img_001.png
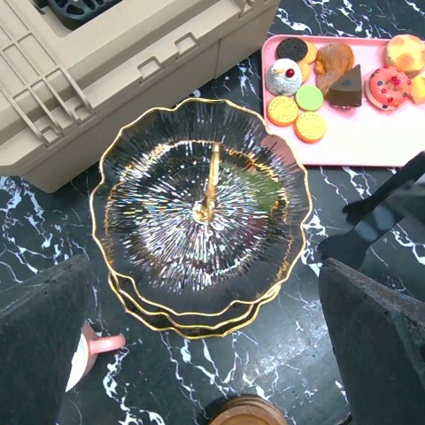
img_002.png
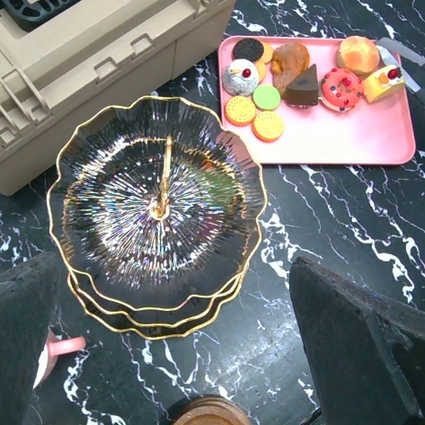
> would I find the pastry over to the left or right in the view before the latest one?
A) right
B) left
A
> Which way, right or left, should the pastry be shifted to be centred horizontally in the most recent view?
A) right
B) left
B
